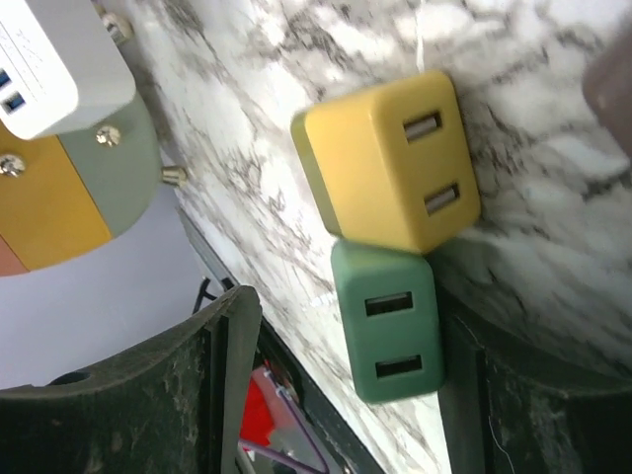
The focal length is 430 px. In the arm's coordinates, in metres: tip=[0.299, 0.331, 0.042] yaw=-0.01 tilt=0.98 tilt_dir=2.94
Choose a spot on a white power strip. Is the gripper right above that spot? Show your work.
White power strip: at (35, 49)
Spot straight below the gripper: (403, 261)
Offset right in the image ≈ -0.128 m
Offset up in the image ≈ 0.061 m
Image right, in the arm's axes = (cos(yaw), sin(yaw)) = (cos(-0.01), sin(-0.01)) = (1.000, -0.010)
Image up, in the arm's axes = (-sin(yaw), cos(yaw)) = (0.010, 1.000)
Move = offset right * image right + offset up * image up = -0.128 * (1.000, -0.010) + 0.061 * (0.010, 1.000) = (-0.127, 0.062) m
New position = tip + move = (0.299, 0.331) + (-0.127, 0.062) = (0.172, 0.393) m
Length of the move = sqrt((-0.127)^2 + 0.062^2) = 0.141 m
Lined up (within 0.02 m)? 0.141 >= 0.02, so no
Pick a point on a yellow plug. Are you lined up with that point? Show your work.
Yellow plug: at (380, 142)
Spot straight below the gripper: (403, 261)
Offset right in the image ≈ 0.018 m, after correcting for the viewing angle (in raw pixels, the point is left of the landing spot)
Offset up in the image ≈ 0.065 m
Image right, in the arm's axes = (cos(yaw), sin(yaw)) = (cos(-0.01), sin(-0.01)) = (1.000, -0.010)
Image up, in the arm's axes = (-sin(yaw), cos(yaw)) = (0.010, 1.000)
Move = offset right * image right + offset up * image up = 0.018 * (1.000, -0.010) + 0.065 * (0.010, 1.000) = (0.019, 0.065) m
New position = tip + move = (0.299, 0.331) + (0.019, 0.065) = (0.318, 0.396) m
Length of the move = sqrt(0.019^2 + 0.065^2) = 0.068 m
Lined up (within 0.02 m)? 0.068 >= 0.02, so no
